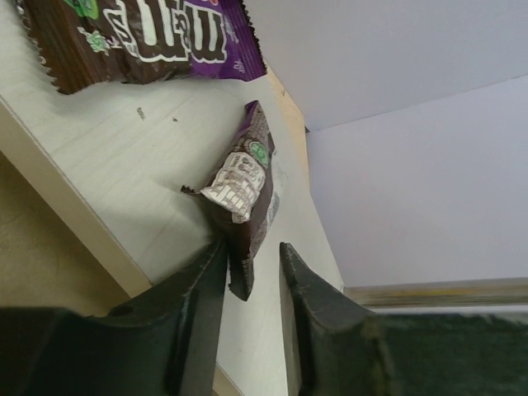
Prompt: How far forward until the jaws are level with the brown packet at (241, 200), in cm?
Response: That'd be 1 cm.

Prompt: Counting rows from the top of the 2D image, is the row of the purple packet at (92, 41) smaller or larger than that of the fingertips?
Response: The row number is smaller for the purple packet at (92, 41).

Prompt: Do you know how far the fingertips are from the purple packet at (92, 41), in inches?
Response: Roughly 4 in.

